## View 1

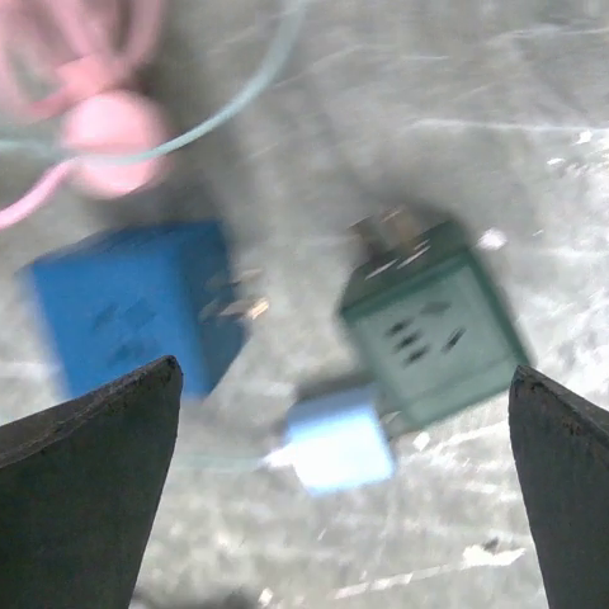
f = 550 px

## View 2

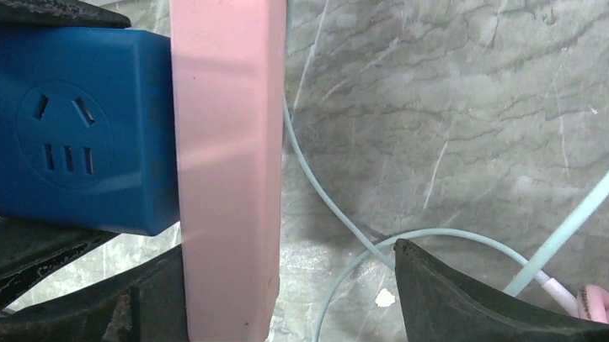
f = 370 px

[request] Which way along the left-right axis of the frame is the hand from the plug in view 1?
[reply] Left.
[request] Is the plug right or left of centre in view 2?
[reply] Left.
